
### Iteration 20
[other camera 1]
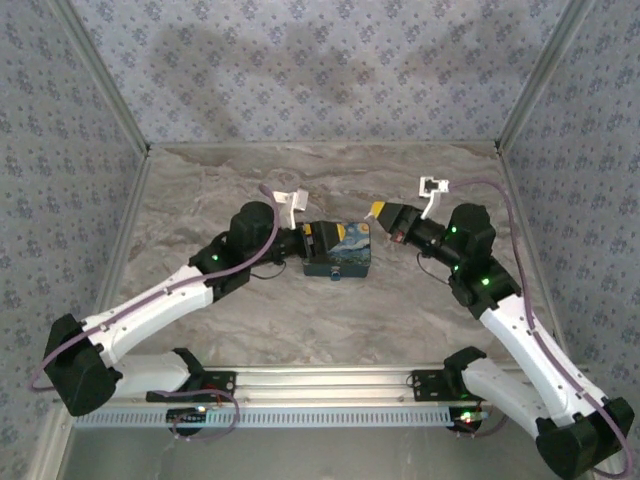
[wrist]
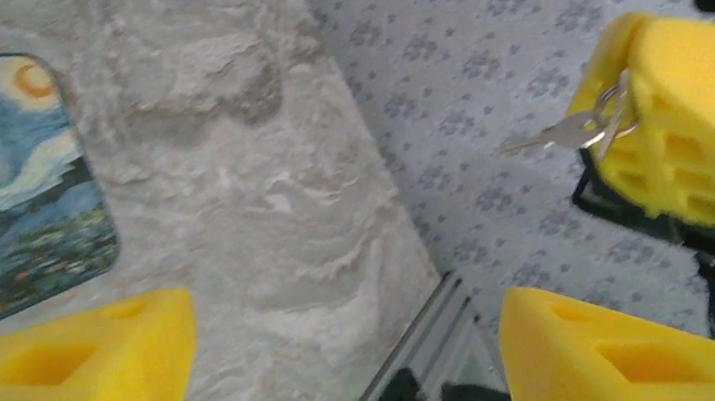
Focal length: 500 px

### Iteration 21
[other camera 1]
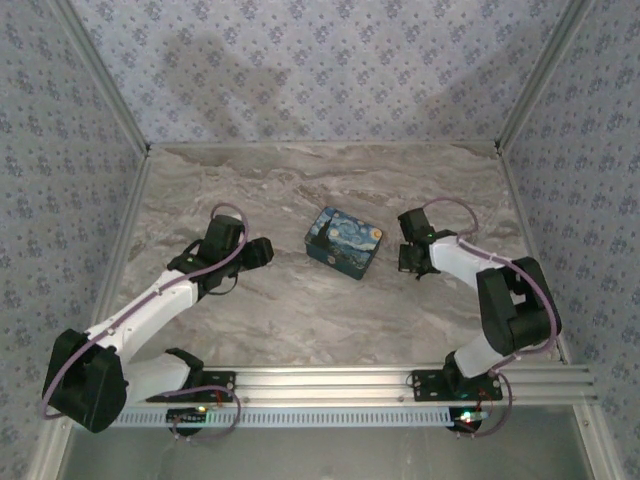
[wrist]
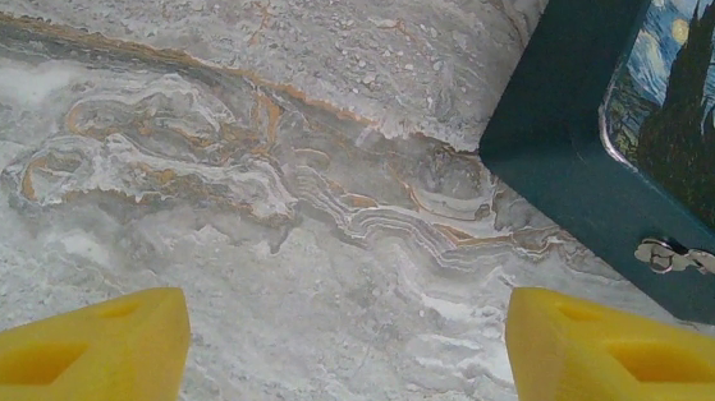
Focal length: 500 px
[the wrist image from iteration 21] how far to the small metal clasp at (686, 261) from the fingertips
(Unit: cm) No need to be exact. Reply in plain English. roughly 19 cm
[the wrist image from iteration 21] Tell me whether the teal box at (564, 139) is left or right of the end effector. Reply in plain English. Right.
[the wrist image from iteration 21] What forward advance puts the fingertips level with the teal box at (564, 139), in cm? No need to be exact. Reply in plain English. Roughly 10 cm ahead of the tips.
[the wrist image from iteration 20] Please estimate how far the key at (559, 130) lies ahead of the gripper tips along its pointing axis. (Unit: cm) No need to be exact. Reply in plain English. 6 cm from the fingertips.
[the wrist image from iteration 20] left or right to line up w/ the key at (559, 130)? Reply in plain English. I'd say right.
